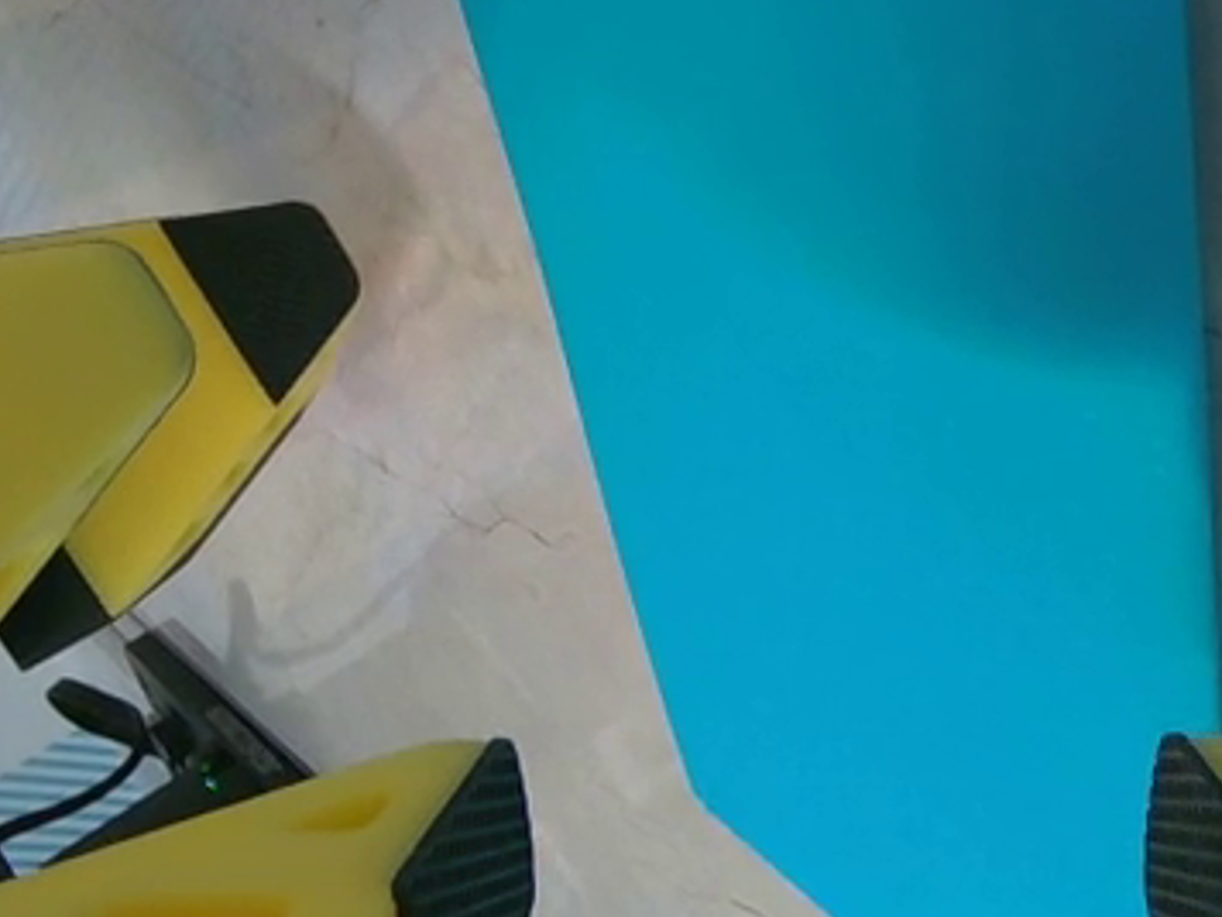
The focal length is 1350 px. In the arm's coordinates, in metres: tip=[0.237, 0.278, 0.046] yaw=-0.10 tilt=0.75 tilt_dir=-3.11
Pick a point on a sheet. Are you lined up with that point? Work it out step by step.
Sheet: at (832, 87)
Spot straight below the gripper: (1123, 539)
Error right in the image ≈ -0.032 m
Error up in the image ≈ 0.032 m
Image right, in the arm's axes = (cos(yaw), sin(yaw)) = (cos(-0.10), sin(-0.10)) = (0.995, -0.100)
Image up, in the arm's axes = (-sin(yaw), cos(yaw)) = (0.100, 0.995)
Move = error right × image right + error up × image up = -0.032 × (0.995, -0.100) + 0.032 × (0.100, 0.995) = (-0.029, 0.035) m
New position = tip + move = (0.237, 0.278) + (-0.029, 0.035) = (0.208, 0.313) m
Distance to move = √((-0.029)² + 0.035²) = 0.045 m
Lined up (within 0.02 m)? 0.045 ≥ 0.02, so no
